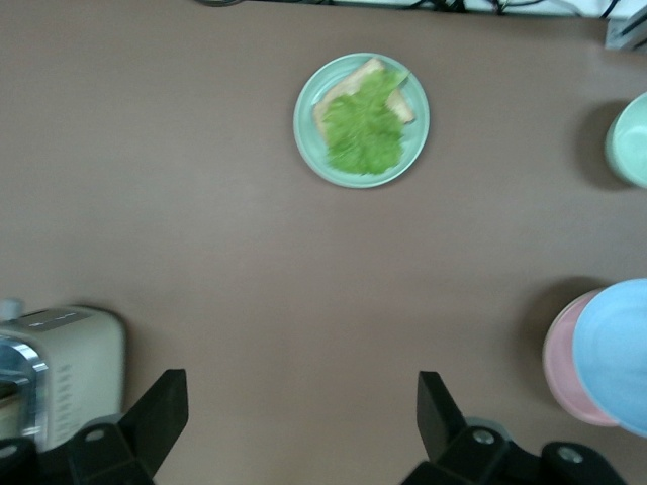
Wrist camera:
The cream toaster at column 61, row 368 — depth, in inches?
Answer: ~20.0 inches
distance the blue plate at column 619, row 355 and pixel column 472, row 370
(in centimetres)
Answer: ~19.4 centimetres
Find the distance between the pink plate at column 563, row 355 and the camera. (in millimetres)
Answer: ~542 millimetres
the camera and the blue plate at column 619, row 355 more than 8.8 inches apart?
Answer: Yes
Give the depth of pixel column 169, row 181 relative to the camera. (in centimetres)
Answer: ~63.3 centimetres
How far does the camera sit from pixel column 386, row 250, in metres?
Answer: ~0.613 metres
